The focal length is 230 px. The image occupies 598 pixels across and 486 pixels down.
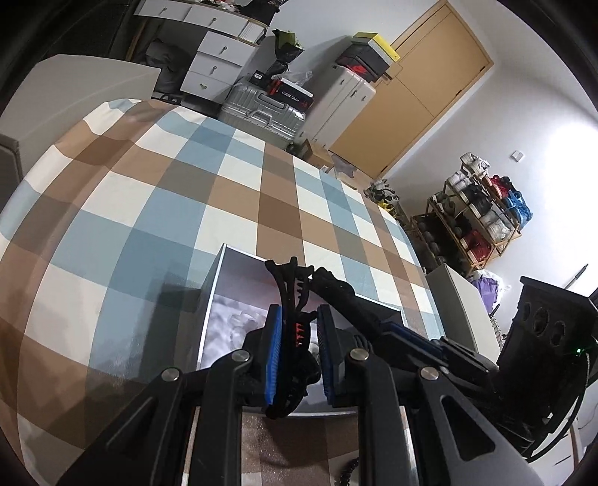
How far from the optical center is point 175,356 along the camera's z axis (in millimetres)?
136

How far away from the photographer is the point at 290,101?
108.7cm

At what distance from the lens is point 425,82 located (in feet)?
4.730

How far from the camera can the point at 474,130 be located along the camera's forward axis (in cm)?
141.8

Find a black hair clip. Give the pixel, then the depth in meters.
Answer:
(289,292), 0.125 meters

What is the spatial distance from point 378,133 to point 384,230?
191.6cm

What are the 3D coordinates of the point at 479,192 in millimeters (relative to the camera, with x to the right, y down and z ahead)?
(1170, -408, 1113)

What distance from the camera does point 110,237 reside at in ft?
0.485

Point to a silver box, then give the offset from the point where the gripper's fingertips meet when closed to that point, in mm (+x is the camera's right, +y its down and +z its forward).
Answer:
(215,283), offset (-46, -19, -11)

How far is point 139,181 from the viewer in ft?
0.643

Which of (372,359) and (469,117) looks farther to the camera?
(469,117)

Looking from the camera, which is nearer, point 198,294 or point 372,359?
point 372,359

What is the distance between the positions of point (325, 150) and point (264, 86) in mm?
605

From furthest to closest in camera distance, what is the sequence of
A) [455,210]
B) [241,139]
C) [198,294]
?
[455,210]
[241,139]
[198,294]

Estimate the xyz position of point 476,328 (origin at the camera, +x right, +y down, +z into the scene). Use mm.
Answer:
(422, 172, 408)

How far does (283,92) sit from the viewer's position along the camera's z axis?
1036mm

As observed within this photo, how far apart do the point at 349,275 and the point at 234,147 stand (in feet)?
0.889

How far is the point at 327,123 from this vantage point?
1.371m

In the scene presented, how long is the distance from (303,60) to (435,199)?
1501 mm
